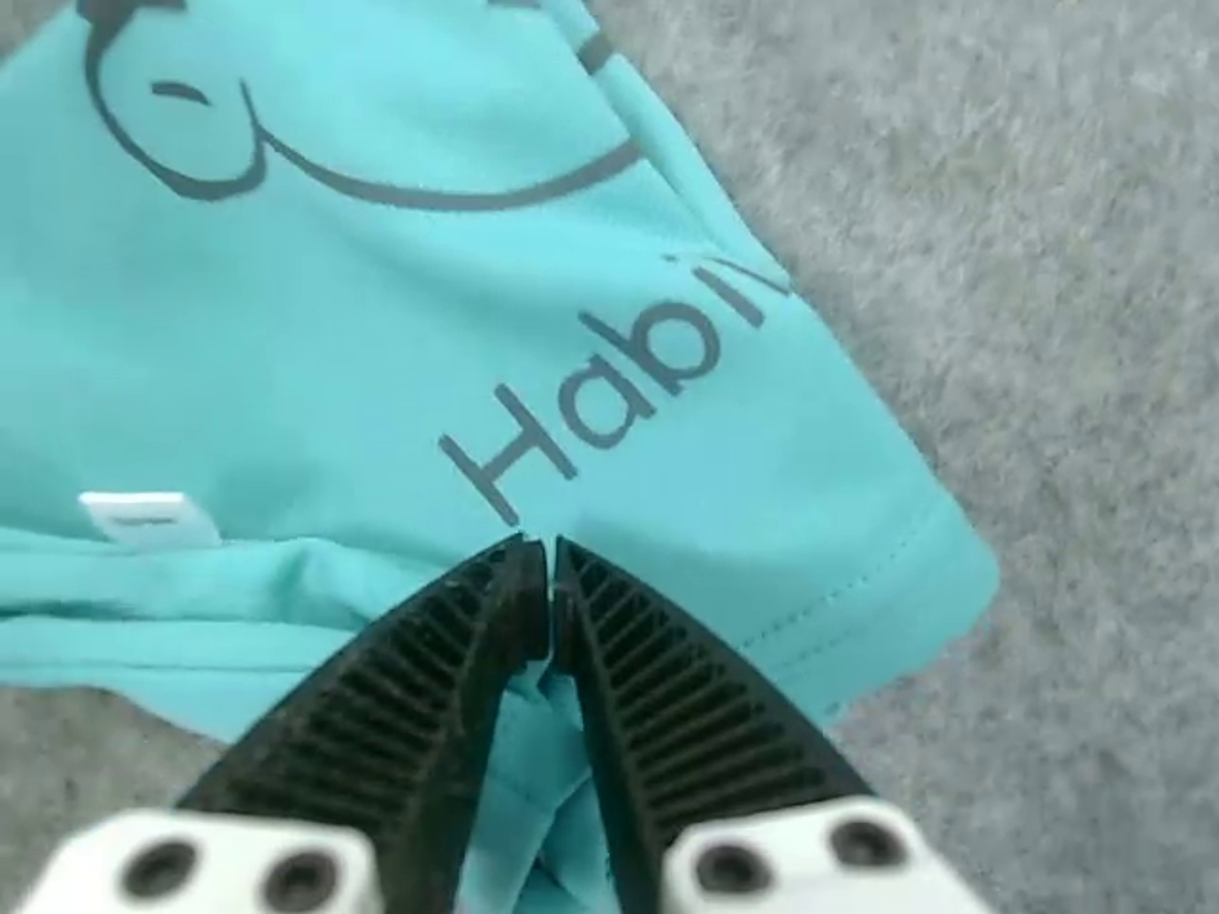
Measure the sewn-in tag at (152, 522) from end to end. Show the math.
True size ≈ 2.1 cm
Edge pixels: (91, 521), (213, 523)
Size in pixels = sqrt((213 - 91)^2 + (523 - 521)^2) = 122 px
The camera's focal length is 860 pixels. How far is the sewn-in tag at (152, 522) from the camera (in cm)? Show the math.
Depth = focal length * true size / size in pixels = 860 * 2.1 / 122 = 14.8 cm
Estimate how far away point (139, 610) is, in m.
0.151
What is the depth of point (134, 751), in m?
0.173
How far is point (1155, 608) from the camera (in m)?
0.178
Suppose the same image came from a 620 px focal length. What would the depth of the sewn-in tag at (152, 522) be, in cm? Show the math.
Depth = focal length * true size / size in pixels = 620 * 2.1 / 122 = 10.7 cm
